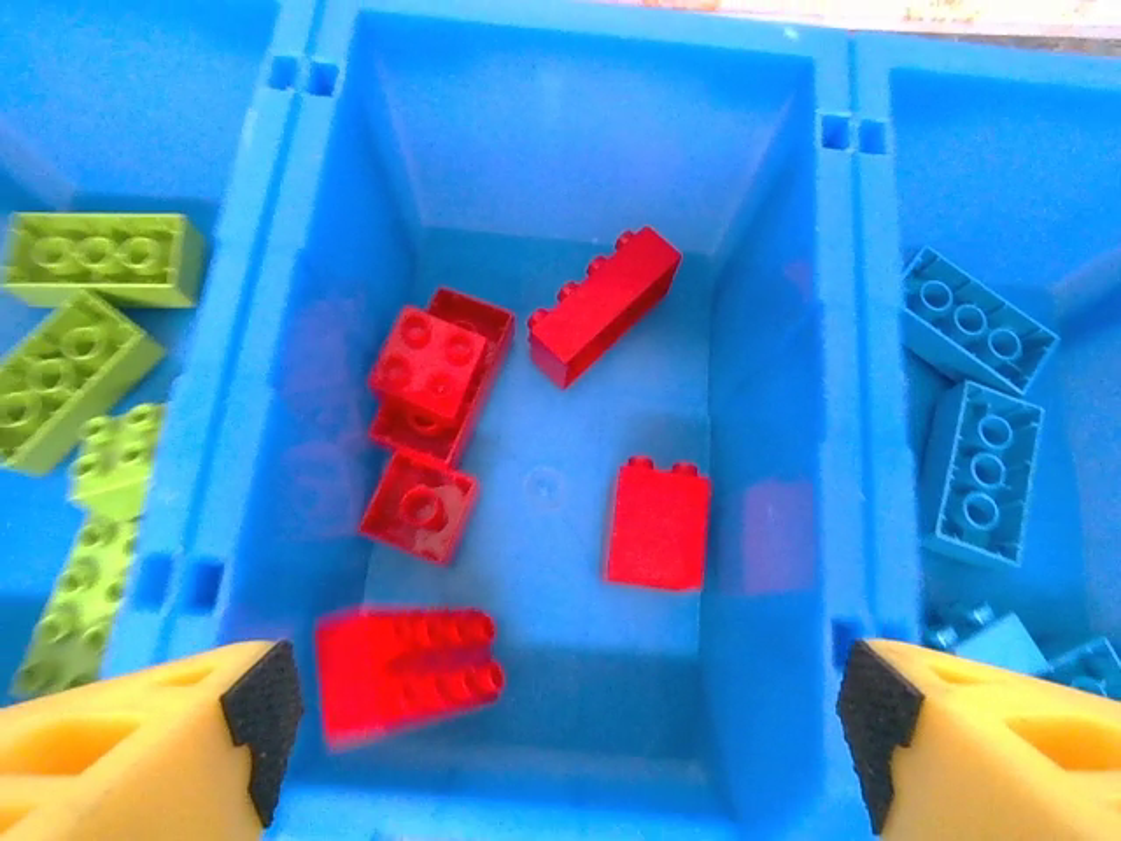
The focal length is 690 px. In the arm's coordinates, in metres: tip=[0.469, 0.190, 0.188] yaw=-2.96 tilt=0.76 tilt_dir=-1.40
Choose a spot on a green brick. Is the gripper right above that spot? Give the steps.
Green brick: pixel (133, 258)
Spot straight below the gripper: (562, 645)
Gap right in the image ≈ -0.166 m
Gap up in the image ≈ 0.141 m
Image right, in the arm's axes = (cos(yaw), sin(yaw)) = (cos(-2.96), sin(-2.96)) = (-0.984, -0.181)
Image up, in the arm's axes = (-sin(yaw), cos(yaw)) = (0.181, -0.984)
Move = gap right × image right + gap up × image up = -0.166 × (-0.984, -0.181) + 0.141 × (0.181, -0.984) = (0.189, -0.109) m
Target = tip + move = (0.469, 0.190) + (0.189, -0.109) = (0.658, 0.081) m
Distance to move = √(0.189² + (-0.109)²) = 0.218 m
Lined up (within 0.02 m)? 0.218 ≥ 0.02, so no
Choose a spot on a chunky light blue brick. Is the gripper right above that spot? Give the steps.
Chunky light blue brick: pixel (964, 328)
Spot straight below the gripper: (562, 645)
Gap right in the image ≈ 0.163 m
Gap up in the image ≈ 0.123 m
Image right, in the arm's axes = (cos(yaw), sin(yaw)) = (cos(-2.96), sin(-2.96)) = (-0.984, -0.181)
Image up, in the arm's axes = (-sin(yaw), cos(yaw)) = (0.181, -0.984)
Move = gap right × image right + gap up × image up = 0.163 × (-0.984, -0.181) + 0.123 × (0.181, -0.984) = (-0.138, -0.151) m
Target = tip + move = (0.469, 0.190) + (-0.138, -0.151) = (0.331, 0.039) m
Distance to move = √((-0.138)² + (-0.151)²) = 0.205 m
Lined up (within 0.02 m)? 0.205 ≥ 0.02, so no
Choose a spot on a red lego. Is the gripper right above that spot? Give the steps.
Red lego: pixel (627, 281)
Spot straight below the gripper: (562, 645)
Gap right in the image ≈ 0.024 m
Gap up in the image ≈ 0.130 m
Image right, in the arm's axes = (cos(yaw), sin(yaw)) = (cos(-2.96), sin(-2.96)) = (-0.984, -0.181)
Image up, in the arm's axes = (-sin(yaw), cos(yaw)) = (0.181, -0.984)
Move = gap right × image right + gap up × image up = 0.024 × (-0.984, -0.181) + 0.130 × (0.181, -0.984) = (0.000, -0.132) m
Target = tip + move = (0.469, 0.190) + (0.000, -0.132) = (0.469, 0.058) m
Distance to move = √(0.000² + (-0.132)²) = 0.132 m
Lined up (within 0.02 m)? 0.132 ≥ 0.02, so no
